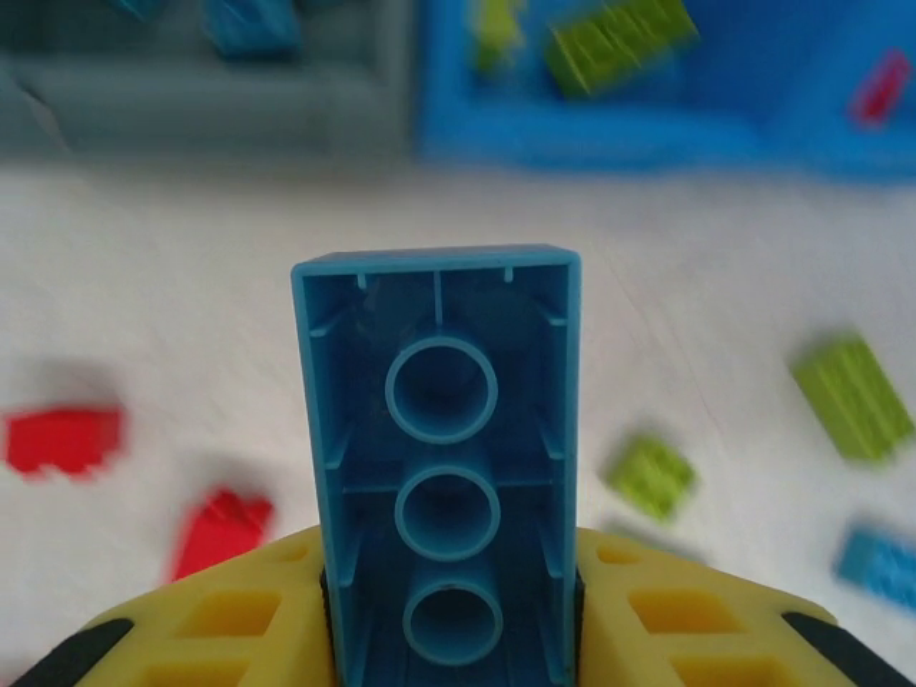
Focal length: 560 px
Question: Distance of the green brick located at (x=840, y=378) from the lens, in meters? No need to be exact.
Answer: 0.27

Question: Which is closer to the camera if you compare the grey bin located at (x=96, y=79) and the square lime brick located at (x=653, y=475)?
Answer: grey bin

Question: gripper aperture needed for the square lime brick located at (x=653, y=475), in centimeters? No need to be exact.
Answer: 3

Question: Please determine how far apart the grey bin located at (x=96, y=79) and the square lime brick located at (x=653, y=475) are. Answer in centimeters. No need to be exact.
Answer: 27

